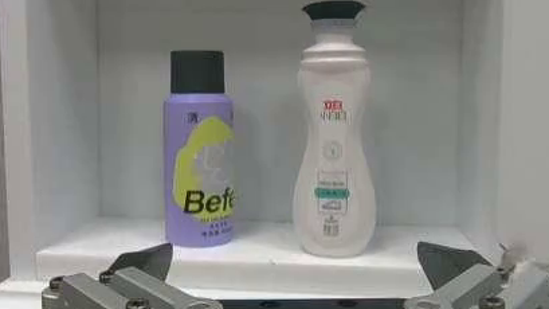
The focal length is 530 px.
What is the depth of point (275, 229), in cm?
37.1
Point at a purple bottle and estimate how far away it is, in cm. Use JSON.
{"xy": [199, 159], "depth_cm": 32.3}
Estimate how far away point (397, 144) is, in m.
0.377
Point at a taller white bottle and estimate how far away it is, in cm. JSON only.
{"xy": [334, 145], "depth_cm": 30.1}
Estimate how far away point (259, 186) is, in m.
0.391
